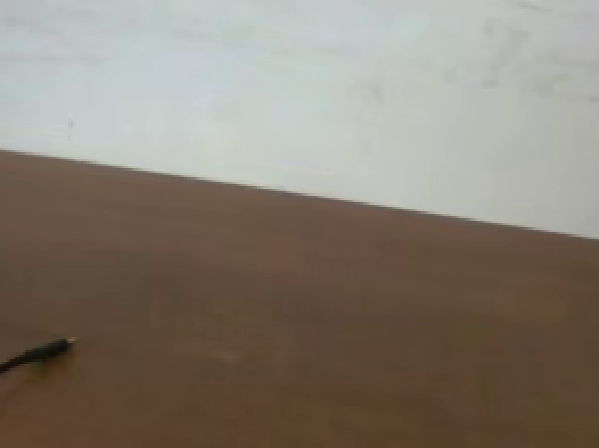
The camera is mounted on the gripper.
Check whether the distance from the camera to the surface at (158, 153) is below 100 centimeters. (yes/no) yes
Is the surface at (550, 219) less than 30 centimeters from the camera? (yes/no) no
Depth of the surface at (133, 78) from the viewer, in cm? 64.2
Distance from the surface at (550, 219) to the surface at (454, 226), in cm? 7.9
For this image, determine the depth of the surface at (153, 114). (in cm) 65.2
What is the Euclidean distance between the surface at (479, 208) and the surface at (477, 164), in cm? 3.8
